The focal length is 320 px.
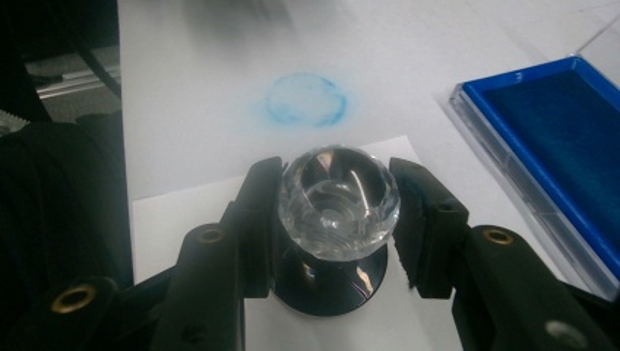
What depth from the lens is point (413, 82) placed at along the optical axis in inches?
8.03

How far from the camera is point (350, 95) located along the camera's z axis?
0.646 feet

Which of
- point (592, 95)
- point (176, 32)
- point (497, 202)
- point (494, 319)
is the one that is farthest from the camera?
point (176, 32)

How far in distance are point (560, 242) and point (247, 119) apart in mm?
171

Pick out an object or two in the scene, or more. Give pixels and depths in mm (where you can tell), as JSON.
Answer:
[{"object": "white paper sheet", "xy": [183, 220], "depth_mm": 151}, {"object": "blue ink ring", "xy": [304, 98]}, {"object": "stamp", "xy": [338, 201]}]

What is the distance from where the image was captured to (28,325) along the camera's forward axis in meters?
0.052

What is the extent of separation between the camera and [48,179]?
0.209 m

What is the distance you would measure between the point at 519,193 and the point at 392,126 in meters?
0.074

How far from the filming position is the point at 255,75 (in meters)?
0.205

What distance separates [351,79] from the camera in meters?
0.204

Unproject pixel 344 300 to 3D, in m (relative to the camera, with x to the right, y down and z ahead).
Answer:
(0.013, 0.044, 0.113)

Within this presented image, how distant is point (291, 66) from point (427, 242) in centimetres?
16.3

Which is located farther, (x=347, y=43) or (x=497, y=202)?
(x=347, y=43)

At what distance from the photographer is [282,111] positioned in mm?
189

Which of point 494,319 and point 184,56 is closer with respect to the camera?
point 494,319

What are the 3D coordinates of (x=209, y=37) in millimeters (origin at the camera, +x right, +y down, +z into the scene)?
(-70, -99, 224)

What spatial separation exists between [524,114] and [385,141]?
0.076 metres

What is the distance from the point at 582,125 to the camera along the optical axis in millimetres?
170
